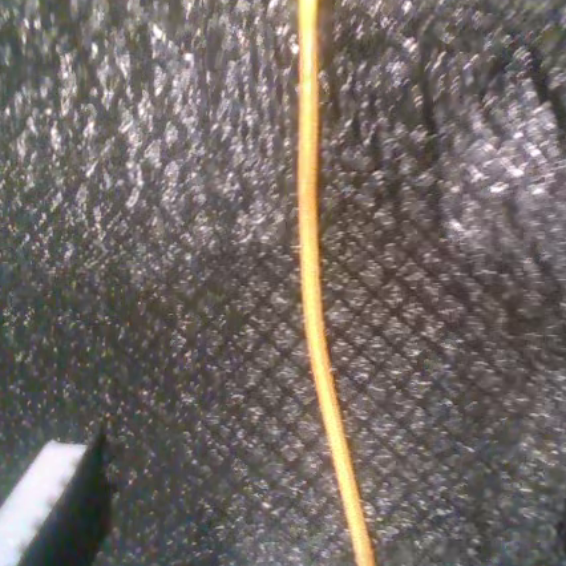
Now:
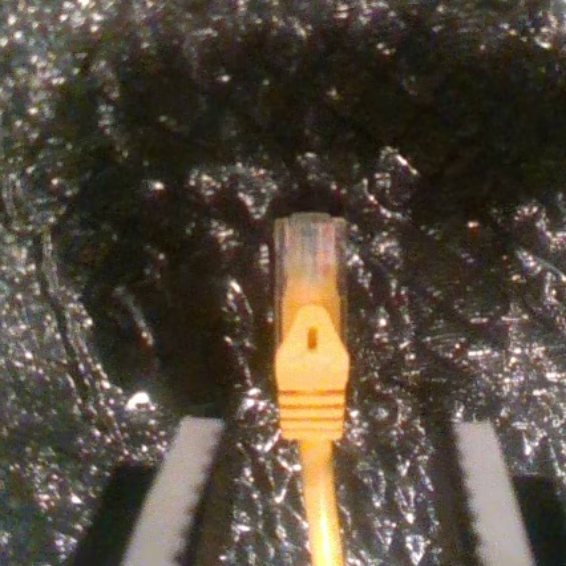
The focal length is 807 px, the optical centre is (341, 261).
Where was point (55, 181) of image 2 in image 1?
out of view
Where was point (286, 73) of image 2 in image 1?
out of view
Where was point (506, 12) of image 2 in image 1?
out of view
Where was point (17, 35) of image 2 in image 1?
out of view
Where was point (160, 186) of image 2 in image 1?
out of view
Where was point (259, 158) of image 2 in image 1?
out of view
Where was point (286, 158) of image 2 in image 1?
out of view
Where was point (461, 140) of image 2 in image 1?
out of view
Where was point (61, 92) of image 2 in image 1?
out of view
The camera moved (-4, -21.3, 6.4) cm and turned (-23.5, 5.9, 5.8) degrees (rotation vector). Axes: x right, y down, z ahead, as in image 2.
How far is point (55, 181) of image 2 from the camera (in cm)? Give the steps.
In image 1: out of view, so can't triangulate
Estimated depth ≈ 12.6 cm
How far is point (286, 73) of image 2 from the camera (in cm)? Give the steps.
In image 1: out of view, so can't triangulate
Estimated depth ≈ 12.1 cm
